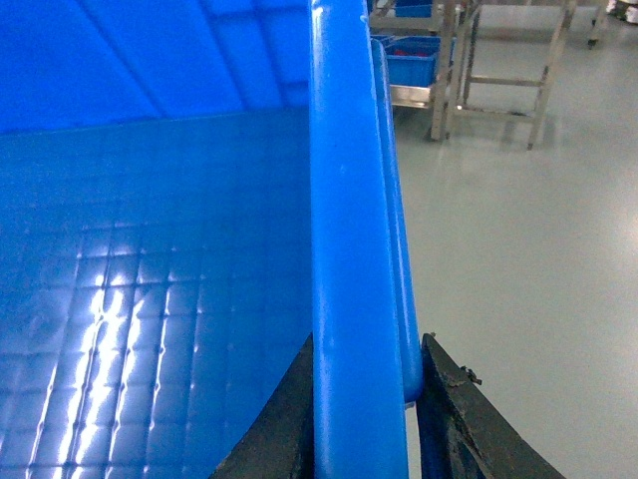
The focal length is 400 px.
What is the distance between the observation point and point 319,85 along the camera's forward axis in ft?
0.297

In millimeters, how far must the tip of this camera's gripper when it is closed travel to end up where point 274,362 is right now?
143

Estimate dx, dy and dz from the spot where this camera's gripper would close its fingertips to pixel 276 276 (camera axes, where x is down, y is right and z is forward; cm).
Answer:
(-0.5, -3.9, 14.3)

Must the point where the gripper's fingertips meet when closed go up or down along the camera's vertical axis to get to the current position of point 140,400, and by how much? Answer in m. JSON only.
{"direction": "down", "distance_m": 0.062}

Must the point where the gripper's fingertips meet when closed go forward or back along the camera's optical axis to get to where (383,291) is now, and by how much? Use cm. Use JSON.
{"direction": "back", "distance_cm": 2.4}

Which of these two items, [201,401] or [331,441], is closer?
[331,441]

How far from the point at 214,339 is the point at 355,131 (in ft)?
0.581

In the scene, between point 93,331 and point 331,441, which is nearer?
point 331,441

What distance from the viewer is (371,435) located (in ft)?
0.217

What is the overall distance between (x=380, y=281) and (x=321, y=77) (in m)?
0.048

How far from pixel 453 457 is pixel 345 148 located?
0.205ft

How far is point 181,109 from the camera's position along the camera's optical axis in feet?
0.931

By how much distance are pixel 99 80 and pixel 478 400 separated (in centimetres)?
29.6

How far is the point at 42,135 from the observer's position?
0.311 meters

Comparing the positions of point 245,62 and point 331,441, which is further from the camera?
point 245,62

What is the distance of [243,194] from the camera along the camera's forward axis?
0.872 feet

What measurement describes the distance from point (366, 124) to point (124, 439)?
218 millimetres

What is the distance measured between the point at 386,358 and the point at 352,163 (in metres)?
0.040

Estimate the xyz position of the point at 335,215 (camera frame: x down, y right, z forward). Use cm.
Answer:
(-0.6, 0.2, 8.0)

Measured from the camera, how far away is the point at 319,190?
0.083m

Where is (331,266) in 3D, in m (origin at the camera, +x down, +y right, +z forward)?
(0.004, 0.001, 0.077)

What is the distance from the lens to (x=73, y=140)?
302 mm

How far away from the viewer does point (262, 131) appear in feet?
0.903

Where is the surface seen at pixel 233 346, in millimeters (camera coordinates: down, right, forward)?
(57, -53, 228)

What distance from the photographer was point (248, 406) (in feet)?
0.716
